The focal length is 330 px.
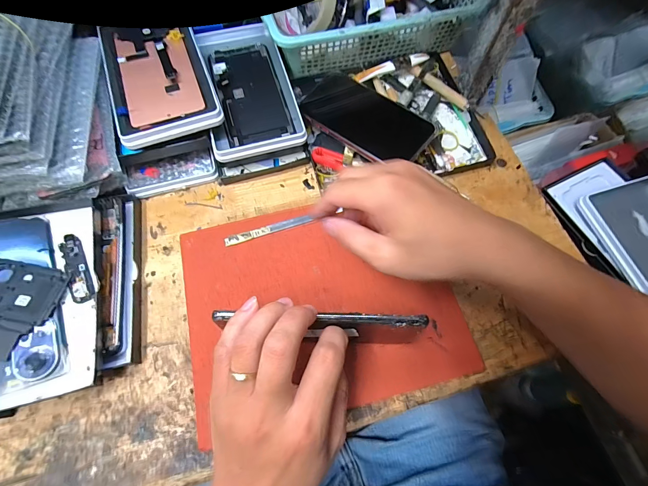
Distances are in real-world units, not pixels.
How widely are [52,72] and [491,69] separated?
437 millimetres

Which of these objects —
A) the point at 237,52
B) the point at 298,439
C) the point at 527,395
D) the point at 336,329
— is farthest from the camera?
the point at 527,395

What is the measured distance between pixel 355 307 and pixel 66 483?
27.5cm

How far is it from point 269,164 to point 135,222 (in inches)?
6.09

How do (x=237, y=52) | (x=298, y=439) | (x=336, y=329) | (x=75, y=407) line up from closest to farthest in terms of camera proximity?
1. (x=298, y=439)
2. (x=336, y=329)
3. (x=75, y=407)
4. (x=237, y=52)

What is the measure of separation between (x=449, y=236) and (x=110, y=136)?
332mm

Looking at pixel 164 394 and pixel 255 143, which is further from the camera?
pixel 255 143

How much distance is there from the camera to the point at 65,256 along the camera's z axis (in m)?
0.305

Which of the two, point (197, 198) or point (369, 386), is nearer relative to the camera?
point (369, 386)

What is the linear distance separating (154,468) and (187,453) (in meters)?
0.028

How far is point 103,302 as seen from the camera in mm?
295

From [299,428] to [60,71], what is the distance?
1.235 feet

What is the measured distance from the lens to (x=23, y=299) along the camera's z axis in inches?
10.86

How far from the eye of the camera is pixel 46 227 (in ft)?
1.018

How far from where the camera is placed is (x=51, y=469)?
0.864 feet

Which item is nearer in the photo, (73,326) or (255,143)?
(73,326)

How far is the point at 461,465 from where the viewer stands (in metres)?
0.386

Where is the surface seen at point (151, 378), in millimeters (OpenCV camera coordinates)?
(-153, 121, 290)

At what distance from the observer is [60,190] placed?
0.303 metres

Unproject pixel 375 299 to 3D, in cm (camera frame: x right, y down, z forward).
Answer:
(4.9, 5.4, 31.3)

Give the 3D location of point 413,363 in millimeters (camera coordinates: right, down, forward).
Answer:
(79, 107, 290)

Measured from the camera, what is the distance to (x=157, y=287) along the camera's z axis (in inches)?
12.66

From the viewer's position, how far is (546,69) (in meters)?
0.557
